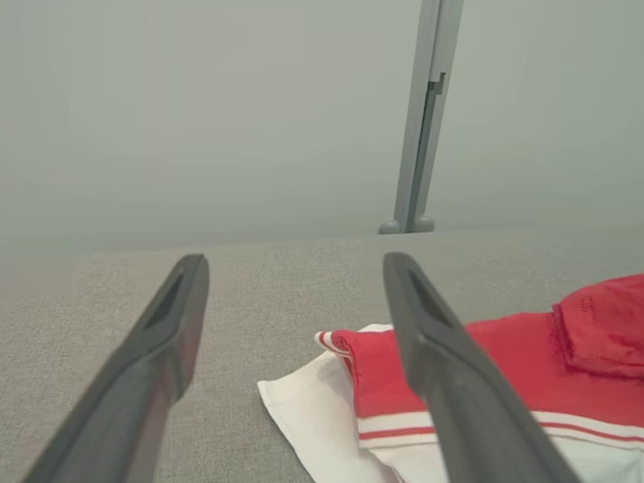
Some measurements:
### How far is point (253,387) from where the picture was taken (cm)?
29.9 cm.

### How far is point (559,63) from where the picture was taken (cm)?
76.9 cm.

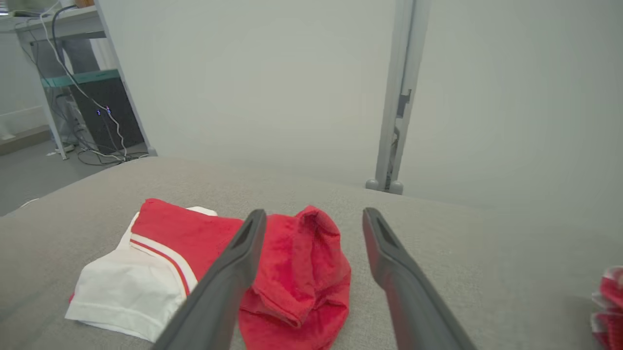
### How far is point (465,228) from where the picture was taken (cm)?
35.2 cm.

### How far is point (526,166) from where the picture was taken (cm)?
58.7 cm.

